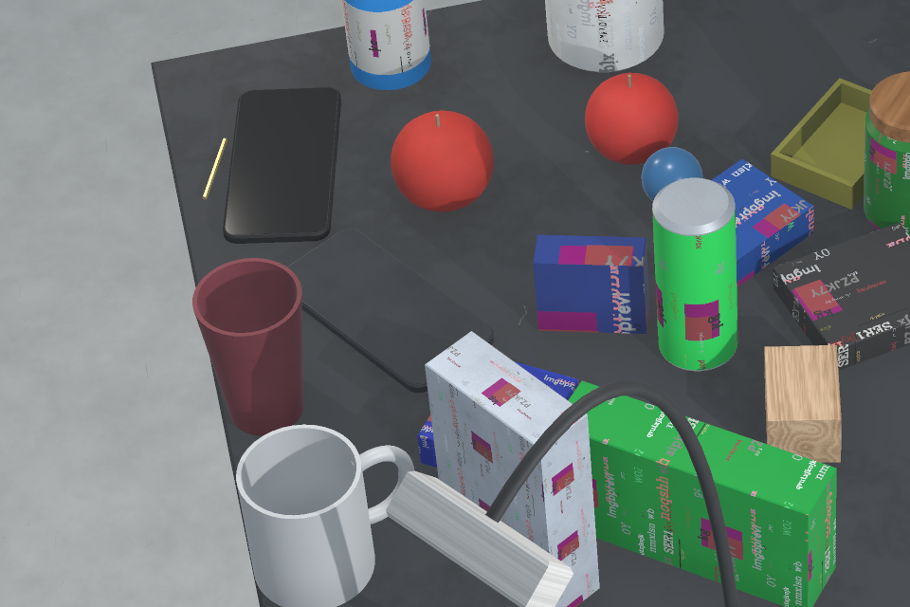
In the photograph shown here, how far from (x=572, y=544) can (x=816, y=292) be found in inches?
11.70

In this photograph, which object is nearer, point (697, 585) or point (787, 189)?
point (697, 585)

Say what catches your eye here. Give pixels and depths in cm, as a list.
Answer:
- can [696, 273]: 202.4 cm

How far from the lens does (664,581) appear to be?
1.970 m

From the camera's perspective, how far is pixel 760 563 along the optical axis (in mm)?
1930

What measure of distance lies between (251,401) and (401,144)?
241 mm

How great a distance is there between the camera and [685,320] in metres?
2.057

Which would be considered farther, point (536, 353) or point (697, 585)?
point (536, 353)

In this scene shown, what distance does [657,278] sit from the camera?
2.054 m

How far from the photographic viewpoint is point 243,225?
2217 mm

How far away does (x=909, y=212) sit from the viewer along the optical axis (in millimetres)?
2141

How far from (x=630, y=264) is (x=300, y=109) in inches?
13.33

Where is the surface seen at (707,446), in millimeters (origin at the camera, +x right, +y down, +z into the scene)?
(154, 87, 1919)

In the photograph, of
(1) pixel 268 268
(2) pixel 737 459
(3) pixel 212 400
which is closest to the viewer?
(2) pixel 737 459

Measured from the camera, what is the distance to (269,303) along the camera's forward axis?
2069 mm

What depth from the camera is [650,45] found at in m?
2.307

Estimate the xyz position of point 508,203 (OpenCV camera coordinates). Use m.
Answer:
(0.038, -0.071, 2.223)

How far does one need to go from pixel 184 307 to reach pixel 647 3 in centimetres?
129.3
